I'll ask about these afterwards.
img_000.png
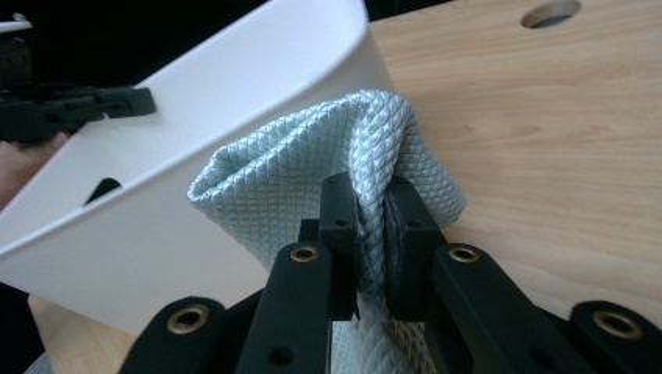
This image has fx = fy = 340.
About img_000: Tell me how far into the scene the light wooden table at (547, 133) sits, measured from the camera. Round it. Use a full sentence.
The depth of the light wooden table at (547, 133) is 0.24 meters.
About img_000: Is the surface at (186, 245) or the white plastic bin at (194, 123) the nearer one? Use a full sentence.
Of the surface at (186, 245) and the white plastic bin at (194, 123), the lower depth value goes to the surface at (186, 245).
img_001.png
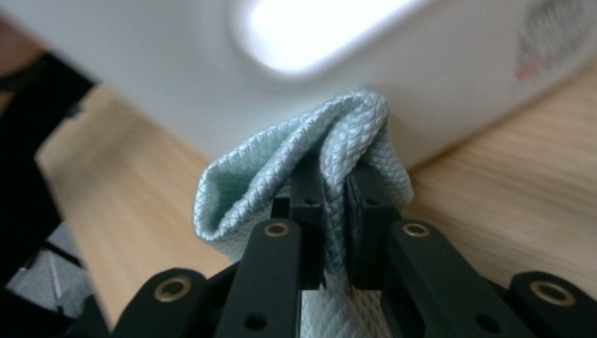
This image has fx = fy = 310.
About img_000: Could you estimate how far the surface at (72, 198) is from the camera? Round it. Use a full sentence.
The surface at (72, 198) appears at a camera distance of 0.26 meters.
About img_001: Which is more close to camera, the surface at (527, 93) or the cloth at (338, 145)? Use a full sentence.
The surface at (527, 93) and the cloth at (338, 145) differ in depth, and the closer of them is the cloth at (338, 145).
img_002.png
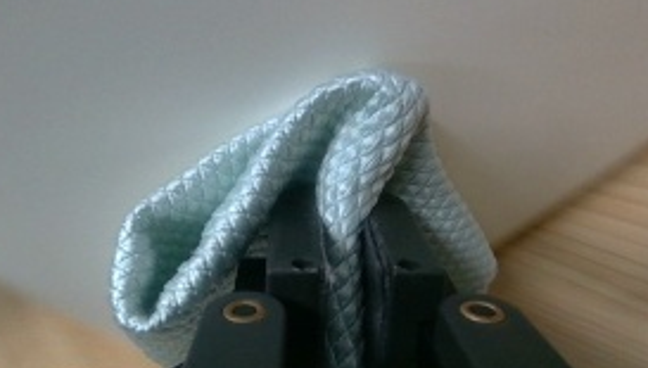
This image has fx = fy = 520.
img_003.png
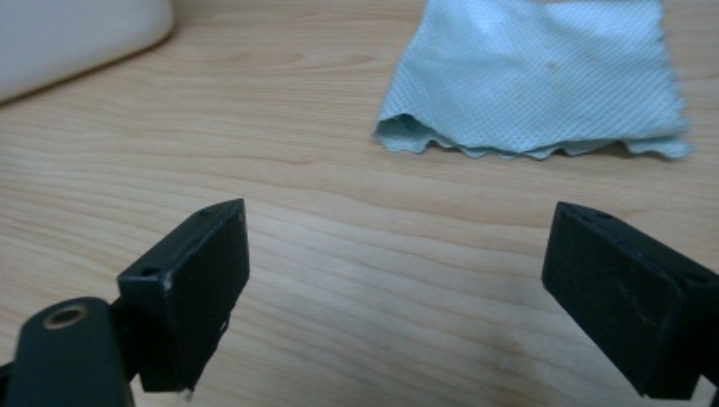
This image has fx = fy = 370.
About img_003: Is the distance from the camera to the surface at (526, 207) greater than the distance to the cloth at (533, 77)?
No
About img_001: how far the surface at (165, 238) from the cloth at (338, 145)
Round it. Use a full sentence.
A straight line from the surface at (165, 238) to the cloth at (338, 145) would be 0.17 meters long.
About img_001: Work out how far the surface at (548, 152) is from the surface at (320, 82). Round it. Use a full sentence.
The direct distance between the surface at (548, 152) and the surface at (320, 82) works out to 0.10 meters.
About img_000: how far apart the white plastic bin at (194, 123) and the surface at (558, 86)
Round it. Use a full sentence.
The vector from the white plastic bin at (194, 123) to the surface at (558, 86) has a length of 0.31 meters.
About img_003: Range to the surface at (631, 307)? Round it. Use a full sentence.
The camera's distance to the surface at (631, 307) comes out to 0.07 meters.
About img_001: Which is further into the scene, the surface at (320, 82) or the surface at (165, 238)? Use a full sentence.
Of the surface at (320, 82) and the surface at (165, 238), the more remote from the camera is the surface at (165, 238).
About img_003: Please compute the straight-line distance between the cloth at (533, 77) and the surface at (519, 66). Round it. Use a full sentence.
The estimated distance from the surface at (519, 66) to the cloth at (533, 77) is 0.01 meters.
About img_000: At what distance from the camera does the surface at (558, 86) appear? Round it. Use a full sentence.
The camera depth at the surface at (558, 86) is 0.26 meters.
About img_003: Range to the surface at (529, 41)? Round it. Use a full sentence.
The estimated depth of the surface at (529, 41) from the camera is 0.20 meters.
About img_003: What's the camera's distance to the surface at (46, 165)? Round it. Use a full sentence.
The surface at (46, 165) sits 0.21 meters from the camera.
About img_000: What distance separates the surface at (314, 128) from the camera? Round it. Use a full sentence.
As far as I can tell, the surface at (314, 128) is 0.10 meters from the camera.
